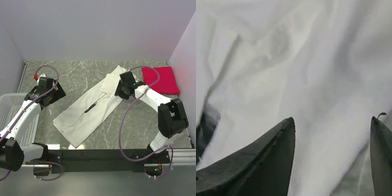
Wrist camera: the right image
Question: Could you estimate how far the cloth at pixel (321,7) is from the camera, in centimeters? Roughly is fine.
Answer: 19 centimeters

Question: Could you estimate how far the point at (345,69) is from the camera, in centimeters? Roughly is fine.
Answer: 20 centimeters

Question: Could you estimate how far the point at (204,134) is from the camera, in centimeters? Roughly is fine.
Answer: 29 centimeters

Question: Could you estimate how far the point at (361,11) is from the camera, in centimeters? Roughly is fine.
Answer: 18 centimeters

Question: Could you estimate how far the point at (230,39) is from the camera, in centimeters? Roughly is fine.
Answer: 24 centimeters

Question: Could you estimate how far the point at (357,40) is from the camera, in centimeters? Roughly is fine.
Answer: 19 centimeters

